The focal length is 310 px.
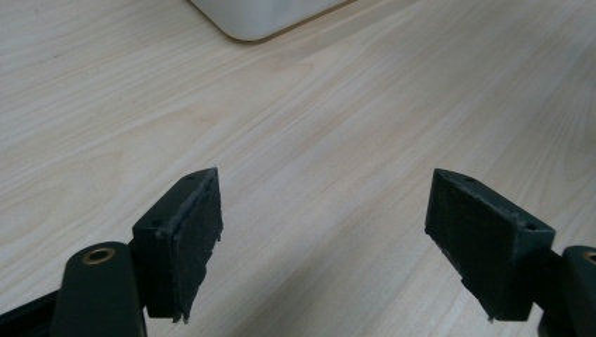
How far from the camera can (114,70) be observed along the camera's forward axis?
0.19 metres

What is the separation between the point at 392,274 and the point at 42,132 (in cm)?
20.0

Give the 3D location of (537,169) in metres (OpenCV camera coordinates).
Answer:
(0.148, 0.000, 0.186)

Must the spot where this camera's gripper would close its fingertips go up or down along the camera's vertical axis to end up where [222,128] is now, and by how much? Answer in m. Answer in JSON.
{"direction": "up", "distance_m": 0.031}

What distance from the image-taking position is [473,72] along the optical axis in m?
0.23

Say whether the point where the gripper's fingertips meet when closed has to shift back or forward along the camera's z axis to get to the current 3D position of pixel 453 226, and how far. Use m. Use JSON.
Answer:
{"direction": "back", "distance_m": 0.026}

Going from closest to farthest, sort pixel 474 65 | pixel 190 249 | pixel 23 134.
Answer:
1. pixel 190 249
2. pixel 23 134
3. pixel 474 65

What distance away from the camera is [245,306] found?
13.4cm

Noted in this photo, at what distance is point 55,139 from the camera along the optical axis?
0.17 m

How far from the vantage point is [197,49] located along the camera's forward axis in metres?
0.21

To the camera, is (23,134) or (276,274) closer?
(276,274)

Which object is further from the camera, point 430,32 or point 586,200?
point 430,32

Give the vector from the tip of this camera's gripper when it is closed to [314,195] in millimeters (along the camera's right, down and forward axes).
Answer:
(-1, 7, 50)

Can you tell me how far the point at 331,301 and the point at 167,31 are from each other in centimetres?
20.6

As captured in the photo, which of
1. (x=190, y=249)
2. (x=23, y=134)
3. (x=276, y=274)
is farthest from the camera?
(x=23, y=134)

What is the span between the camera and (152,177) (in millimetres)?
159

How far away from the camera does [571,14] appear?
27.7cm

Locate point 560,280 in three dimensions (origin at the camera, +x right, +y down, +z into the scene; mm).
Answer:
(56, 24, 64)

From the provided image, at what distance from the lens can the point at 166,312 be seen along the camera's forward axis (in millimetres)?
68

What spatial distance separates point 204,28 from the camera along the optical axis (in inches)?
8.69

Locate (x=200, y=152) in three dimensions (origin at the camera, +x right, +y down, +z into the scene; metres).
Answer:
(-0.054, -0.009, 0.170)

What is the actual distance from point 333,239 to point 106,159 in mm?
127

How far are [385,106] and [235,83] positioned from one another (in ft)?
0.33

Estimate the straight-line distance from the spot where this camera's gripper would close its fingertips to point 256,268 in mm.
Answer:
57

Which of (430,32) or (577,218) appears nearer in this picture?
(577,218)

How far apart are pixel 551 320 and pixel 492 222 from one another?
0.075ft
